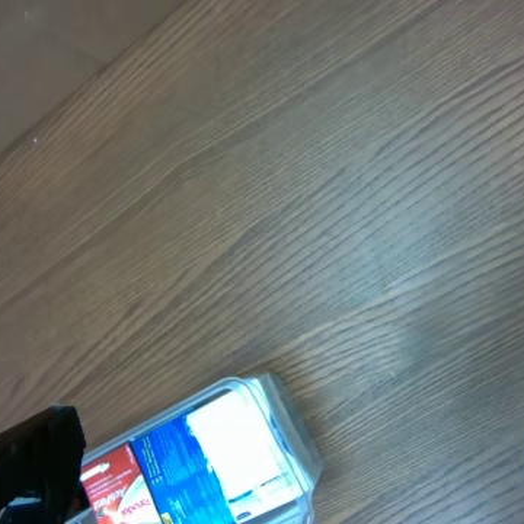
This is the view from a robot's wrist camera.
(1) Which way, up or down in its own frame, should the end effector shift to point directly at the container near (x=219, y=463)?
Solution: down
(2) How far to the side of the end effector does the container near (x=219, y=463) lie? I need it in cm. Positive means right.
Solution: -7.6
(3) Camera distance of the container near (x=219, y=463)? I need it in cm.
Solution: 43.4
